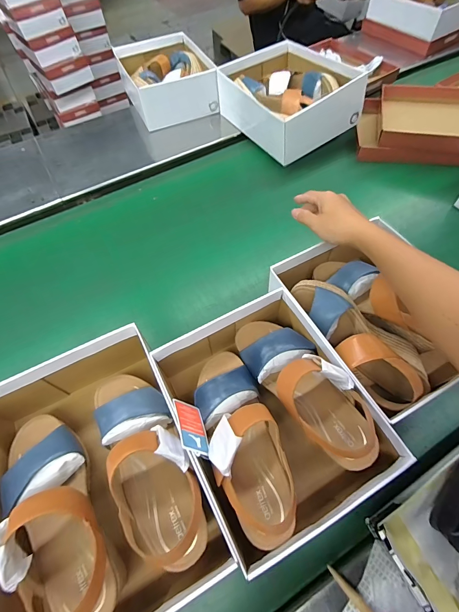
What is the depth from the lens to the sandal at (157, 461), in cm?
36.5
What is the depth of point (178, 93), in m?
0.815
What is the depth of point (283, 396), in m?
0.354
